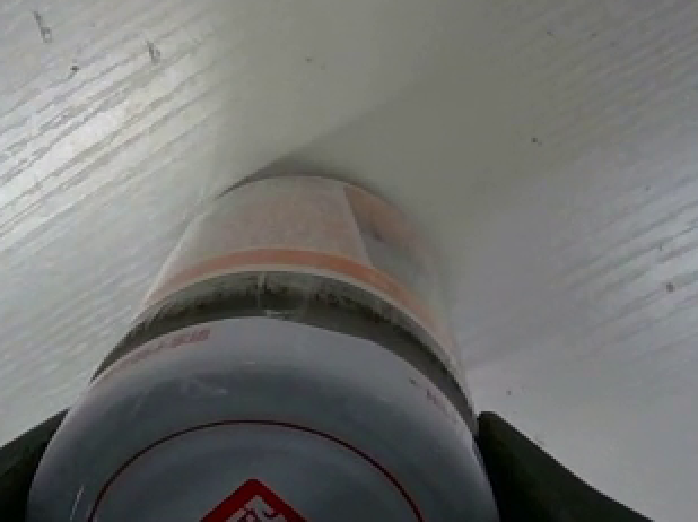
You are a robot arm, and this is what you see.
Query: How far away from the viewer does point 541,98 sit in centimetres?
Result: 18.3 centimeters
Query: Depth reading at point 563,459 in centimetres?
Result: 20.9 centimeters
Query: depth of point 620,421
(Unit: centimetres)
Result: 20.5 centimeters
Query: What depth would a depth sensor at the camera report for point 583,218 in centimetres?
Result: 19.1 centimeters
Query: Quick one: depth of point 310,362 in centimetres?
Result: 10.1 centimeters
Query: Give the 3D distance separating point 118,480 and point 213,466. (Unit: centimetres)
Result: 1.2 centimeters
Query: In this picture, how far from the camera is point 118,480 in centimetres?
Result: 10.3 centimeters
